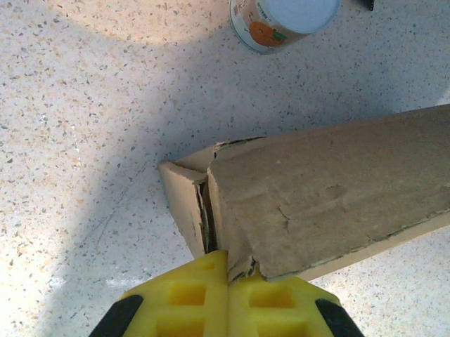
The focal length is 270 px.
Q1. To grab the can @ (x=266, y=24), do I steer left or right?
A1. My answer: right.

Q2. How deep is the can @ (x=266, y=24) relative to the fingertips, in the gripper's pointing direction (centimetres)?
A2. Something like 17.5 centimetres.

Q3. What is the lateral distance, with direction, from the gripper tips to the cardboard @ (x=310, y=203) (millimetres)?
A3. 23 millimetres right, roughly.

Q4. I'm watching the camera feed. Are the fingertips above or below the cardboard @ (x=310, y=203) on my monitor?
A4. The fingertips appear below the cardboard @ (x=310, y=203) in the image.

